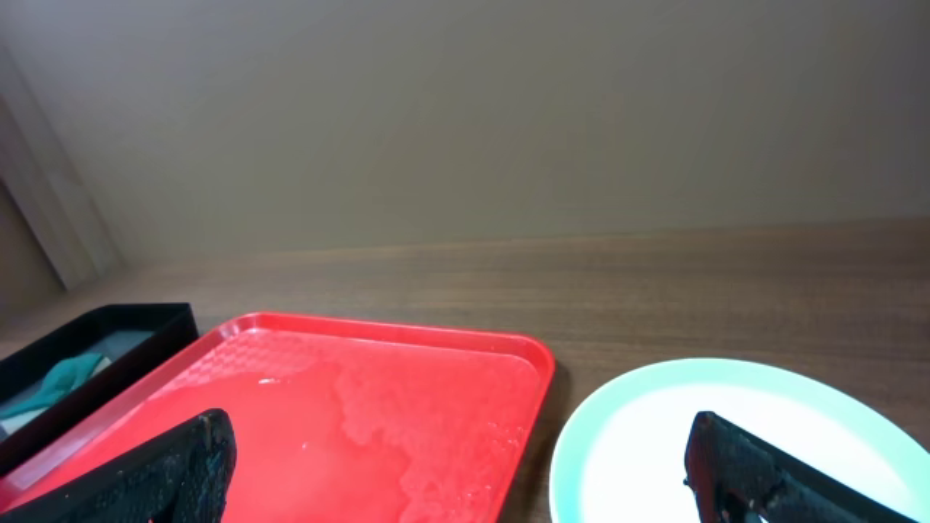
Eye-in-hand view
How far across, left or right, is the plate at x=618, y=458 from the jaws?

97 millimetres right.

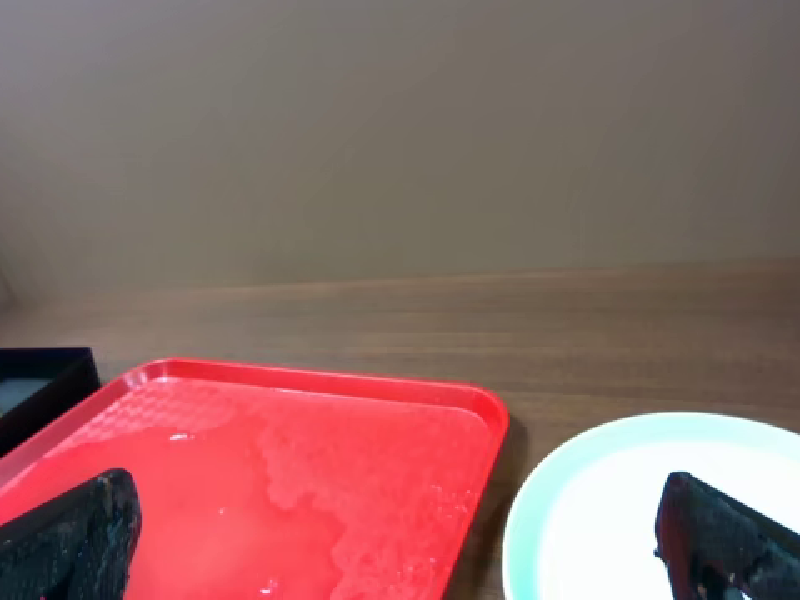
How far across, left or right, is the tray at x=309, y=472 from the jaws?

65 millimetres left.

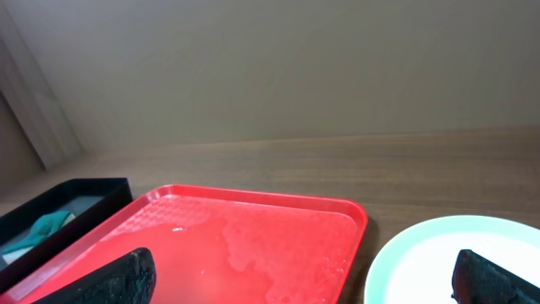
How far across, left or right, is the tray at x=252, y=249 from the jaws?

65 millimetres left.

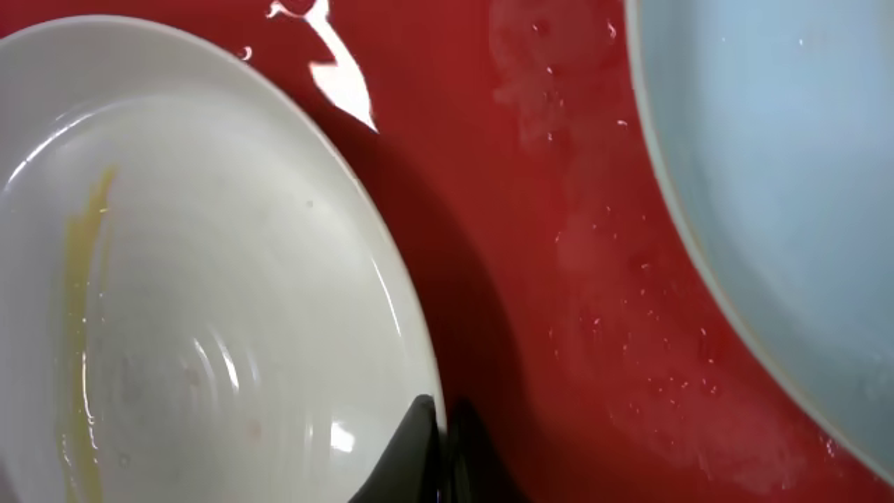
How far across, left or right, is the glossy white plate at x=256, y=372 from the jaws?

46 millimetres left.

